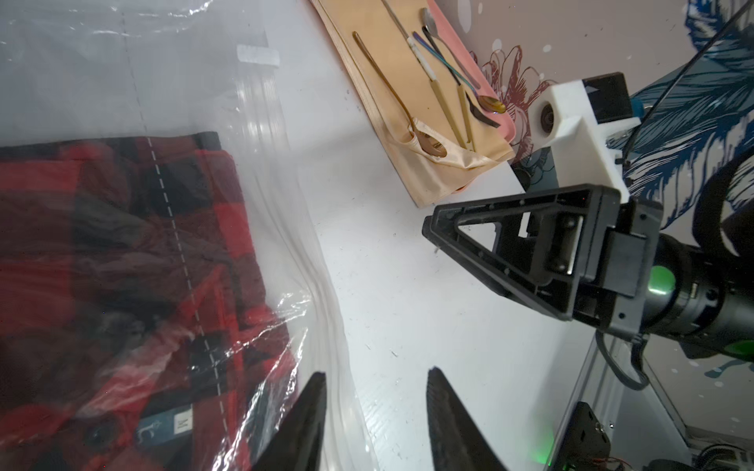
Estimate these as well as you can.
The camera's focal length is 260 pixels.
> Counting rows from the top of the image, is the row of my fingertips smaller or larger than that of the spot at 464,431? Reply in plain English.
The row number is smaller for the fingertips.
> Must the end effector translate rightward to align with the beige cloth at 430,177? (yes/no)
Yes.
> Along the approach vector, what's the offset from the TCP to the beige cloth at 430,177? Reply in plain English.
The remaining forward travel before the fingers are even with the beige cloth at 430,177 is 11.4 inches.
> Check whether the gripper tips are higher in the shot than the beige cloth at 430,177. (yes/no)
No.
